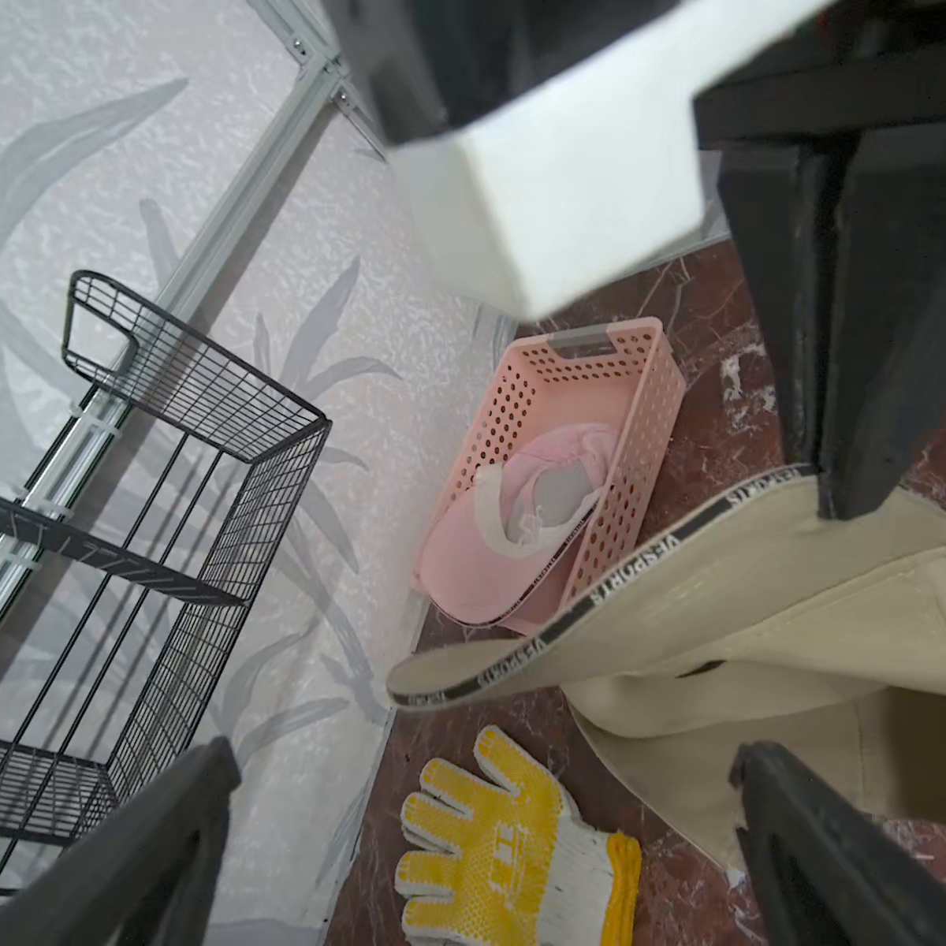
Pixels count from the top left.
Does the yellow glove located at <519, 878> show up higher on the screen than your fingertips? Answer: no
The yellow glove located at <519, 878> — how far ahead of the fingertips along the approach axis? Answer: 170 millimeters
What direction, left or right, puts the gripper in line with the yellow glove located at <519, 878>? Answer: right
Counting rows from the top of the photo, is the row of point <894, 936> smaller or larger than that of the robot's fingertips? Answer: larger
